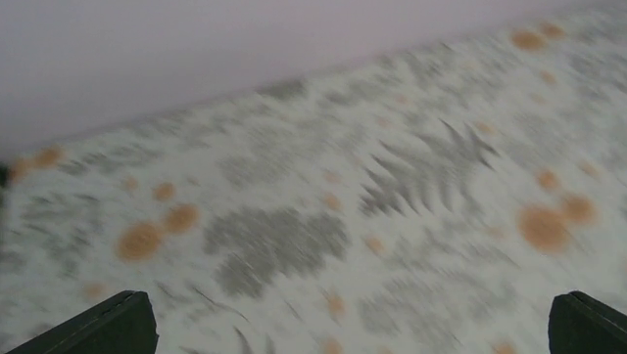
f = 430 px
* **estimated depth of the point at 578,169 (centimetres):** 40
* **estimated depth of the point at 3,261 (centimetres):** 40
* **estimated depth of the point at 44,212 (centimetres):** 42
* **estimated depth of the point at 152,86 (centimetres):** 46
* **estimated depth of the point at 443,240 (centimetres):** 37
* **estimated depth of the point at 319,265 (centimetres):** 37
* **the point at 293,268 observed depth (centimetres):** 37
